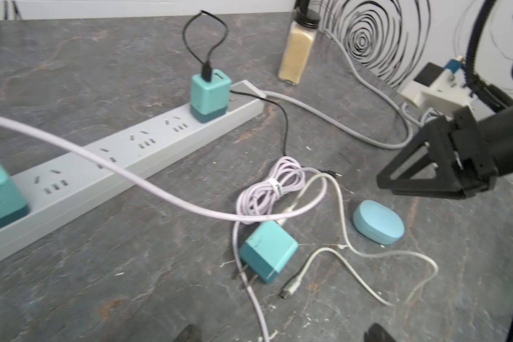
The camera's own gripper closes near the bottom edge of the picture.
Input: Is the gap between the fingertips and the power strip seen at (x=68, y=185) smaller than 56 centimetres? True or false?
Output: True.
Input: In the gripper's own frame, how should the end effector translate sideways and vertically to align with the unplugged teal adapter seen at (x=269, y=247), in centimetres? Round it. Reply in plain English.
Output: To line the gripper up with the unplugged teal adapter seen at (x=269, y=247) in its own frame, it should move 1 centimetre left and 7 centimetres down.
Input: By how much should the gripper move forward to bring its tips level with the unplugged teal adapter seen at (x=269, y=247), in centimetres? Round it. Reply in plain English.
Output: In the pointing direction, the distance still to close between the jaws and the unplugged teal adapter seen at (x=269, y=247) is 13 centimetres.
